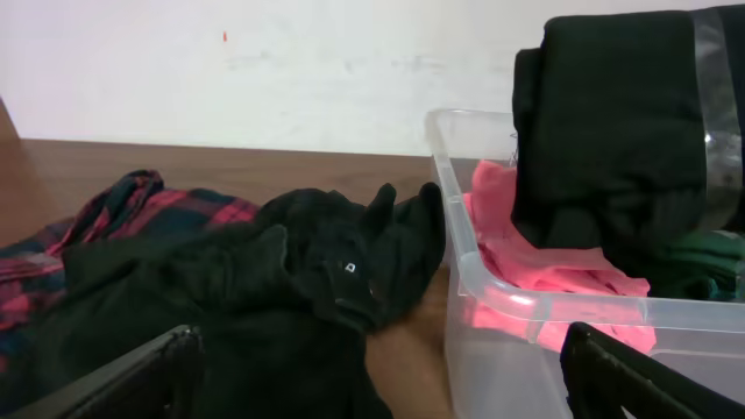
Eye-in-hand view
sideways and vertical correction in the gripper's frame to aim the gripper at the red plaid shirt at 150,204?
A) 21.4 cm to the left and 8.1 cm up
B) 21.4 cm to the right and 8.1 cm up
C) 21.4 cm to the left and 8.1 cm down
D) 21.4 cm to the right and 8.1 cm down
C
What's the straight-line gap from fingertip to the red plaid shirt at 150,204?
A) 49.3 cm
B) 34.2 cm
B
